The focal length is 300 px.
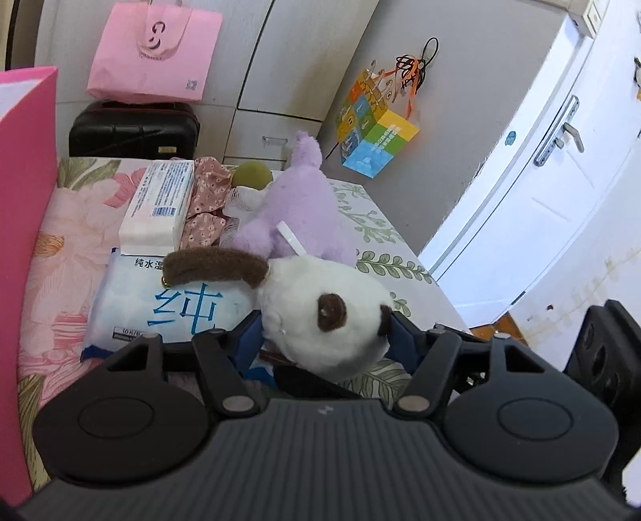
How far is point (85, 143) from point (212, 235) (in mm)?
629

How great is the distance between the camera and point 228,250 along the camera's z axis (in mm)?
161

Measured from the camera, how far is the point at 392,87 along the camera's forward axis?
68.5 cm

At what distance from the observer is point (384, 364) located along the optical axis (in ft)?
0.701

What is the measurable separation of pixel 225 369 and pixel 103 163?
11.28 inches

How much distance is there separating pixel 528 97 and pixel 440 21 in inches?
14.56

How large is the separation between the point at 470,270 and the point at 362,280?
32.46 inches

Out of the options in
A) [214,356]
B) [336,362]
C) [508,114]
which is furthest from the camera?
[508,114]

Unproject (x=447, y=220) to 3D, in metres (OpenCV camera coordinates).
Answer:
(0.283, -0.063, 0.645)

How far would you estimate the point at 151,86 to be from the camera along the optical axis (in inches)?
22.21

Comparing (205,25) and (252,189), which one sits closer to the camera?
(252,189)

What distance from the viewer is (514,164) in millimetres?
571

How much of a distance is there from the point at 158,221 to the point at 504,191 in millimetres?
721

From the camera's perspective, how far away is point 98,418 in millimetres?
44

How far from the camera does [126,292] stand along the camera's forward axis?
153 mm

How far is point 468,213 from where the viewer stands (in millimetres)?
647

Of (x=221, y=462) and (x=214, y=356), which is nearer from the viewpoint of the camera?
(x=221, y=462)

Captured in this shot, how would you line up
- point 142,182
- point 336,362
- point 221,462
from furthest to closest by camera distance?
point 142,182 > point 336,362 > point 221,462

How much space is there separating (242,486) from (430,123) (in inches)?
30.23

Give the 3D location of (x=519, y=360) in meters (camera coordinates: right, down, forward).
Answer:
(0.061, 0.035, 0.074)

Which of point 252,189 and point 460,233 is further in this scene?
point 460,233

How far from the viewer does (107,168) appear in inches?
9.43

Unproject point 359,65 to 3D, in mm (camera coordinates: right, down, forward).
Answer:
(126, -634, 905)
